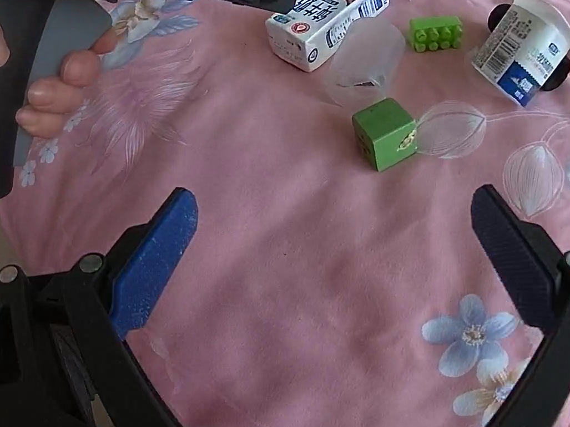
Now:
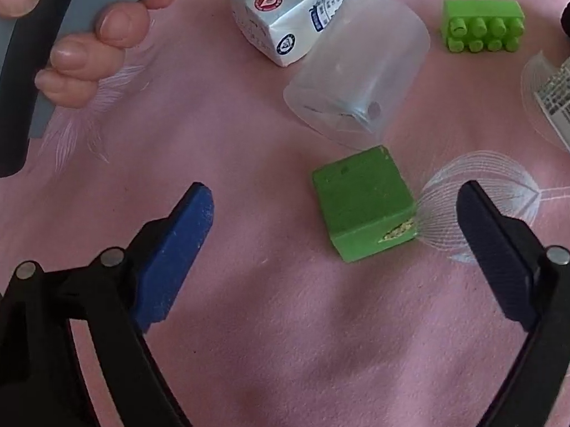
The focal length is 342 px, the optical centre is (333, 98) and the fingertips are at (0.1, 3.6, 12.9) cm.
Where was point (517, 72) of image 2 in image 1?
[462, 58]
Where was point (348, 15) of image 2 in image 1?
[353, 32]
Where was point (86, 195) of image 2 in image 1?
[168, 171]
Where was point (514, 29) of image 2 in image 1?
[456, 32]
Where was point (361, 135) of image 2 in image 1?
[376, 94]
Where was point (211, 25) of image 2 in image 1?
[245, 50]
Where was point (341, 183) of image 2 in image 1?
[371, 117]
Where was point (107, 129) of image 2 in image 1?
[179, 124]
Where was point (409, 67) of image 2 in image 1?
[396, 57]
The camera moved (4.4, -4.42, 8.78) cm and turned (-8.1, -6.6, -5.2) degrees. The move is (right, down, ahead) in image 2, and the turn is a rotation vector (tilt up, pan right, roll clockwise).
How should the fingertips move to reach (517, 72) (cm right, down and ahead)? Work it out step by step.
Match in image 1: (462, 58)
Lens distortion: large, but it has little effect on this depth
Without the rotation = (462, 58) rotated by (8.1, 6.6, 5.2) degrees = (519, 19)
Disparity in y = 19 − 72 = -53 px
Pixels from centre = 19 − 98 = -79 px
Depth = (focal length × move down − pixels from centre × move ahead) / disparity = (342 × (-4.42) − (-79) × 8.78) / (-53) = (-1511.64 − (-693.62)) / (-53) = -818.02 / (-53) = 15.4 cm
Right of the camera ≈ 9.2 cm
Down from the camera ≈ -1.3 cm
Offset = (right, down, depth) − fingertips = (9.2, -1.3, 15.4) − (0.1, 3.6, 12.9) = (9.1, -4.9, 2.5) cm
Between the fingers? no
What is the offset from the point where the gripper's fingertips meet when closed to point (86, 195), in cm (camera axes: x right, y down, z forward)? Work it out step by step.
Match in image 1: (168, 171)
Lens distortion: too large to triangulate
Depth ≈ 14.9 cm
Right of the camera ≈ -13.9 cm
Down from the camera ≈ 5.5 cm
Offset = (right, down, depth) − fingertips = (-13.9, 5.5, 14.9) − (0.1, 3.6, 12.9) = (-14.0, 1.9, 2.0) cm
Between the fingers? no
